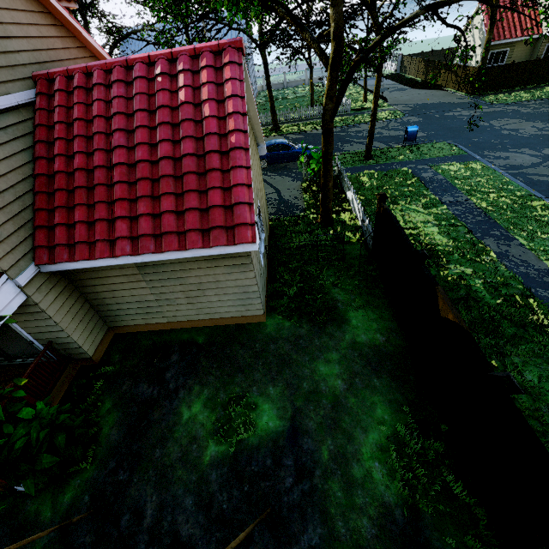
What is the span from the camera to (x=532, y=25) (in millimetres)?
27984

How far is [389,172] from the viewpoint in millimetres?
15688

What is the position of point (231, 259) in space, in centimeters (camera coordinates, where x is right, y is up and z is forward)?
(-109, 38, 692)

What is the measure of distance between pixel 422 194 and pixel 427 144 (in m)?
7.87

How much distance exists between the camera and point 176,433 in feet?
20.9

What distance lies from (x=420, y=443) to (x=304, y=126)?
88.0 ft

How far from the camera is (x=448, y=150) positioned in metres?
17.2

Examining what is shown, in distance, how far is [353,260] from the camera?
1015 centimetres

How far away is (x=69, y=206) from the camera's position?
6.45 meters

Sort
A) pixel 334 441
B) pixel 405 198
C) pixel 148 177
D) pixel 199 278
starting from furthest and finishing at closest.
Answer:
pixel 405 198
pixel 199 278
pixel 148 177
pixel 334 441

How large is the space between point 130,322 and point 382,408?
7.45 metres

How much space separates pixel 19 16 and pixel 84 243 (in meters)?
5.82

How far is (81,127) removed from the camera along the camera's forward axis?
6547mm

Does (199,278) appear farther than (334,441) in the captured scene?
Yes

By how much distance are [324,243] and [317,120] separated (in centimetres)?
2091

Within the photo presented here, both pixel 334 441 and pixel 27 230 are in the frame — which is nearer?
pixel 334 441

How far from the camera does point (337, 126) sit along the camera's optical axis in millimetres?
24609

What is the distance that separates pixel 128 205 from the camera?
6.29 metres

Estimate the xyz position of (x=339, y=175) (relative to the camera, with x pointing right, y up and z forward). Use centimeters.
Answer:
(362, 553, 1533)

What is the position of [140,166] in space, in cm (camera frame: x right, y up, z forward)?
(-308, 247, 630)

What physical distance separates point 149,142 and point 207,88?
5.95ft

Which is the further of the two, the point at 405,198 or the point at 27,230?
the point at 405,198

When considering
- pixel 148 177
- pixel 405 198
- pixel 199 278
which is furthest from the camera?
pixel 405 198
